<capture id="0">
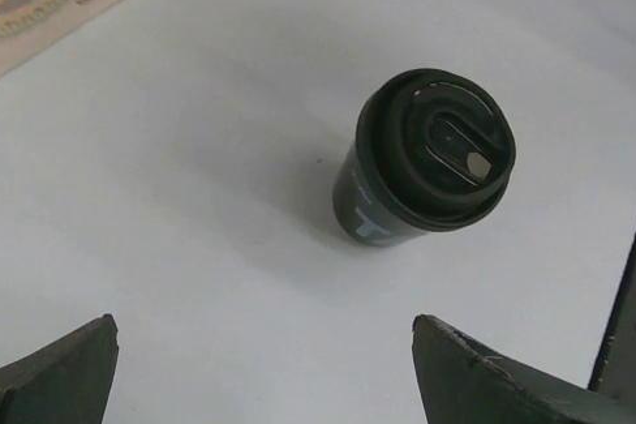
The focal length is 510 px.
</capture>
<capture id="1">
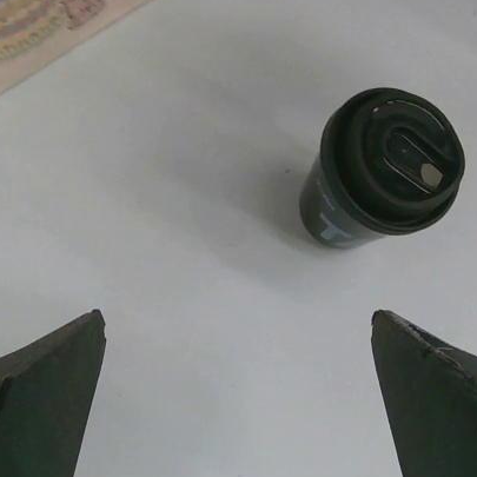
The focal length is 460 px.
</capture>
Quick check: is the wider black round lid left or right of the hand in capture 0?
right

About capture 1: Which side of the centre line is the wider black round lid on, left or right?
right

